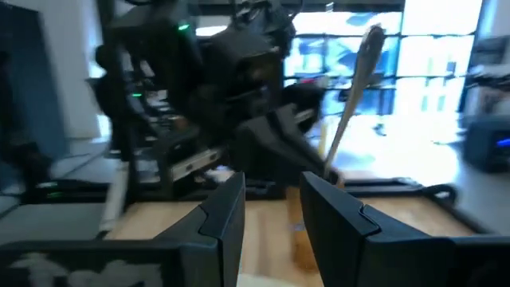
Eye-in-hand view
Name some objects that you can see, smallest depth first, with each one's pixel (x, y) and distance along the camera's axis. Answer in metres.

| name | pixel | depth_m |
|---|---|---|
| wooden utensil holder | [303, 254] | 0.408 |
| black box | [487, 142] | 2.668 |

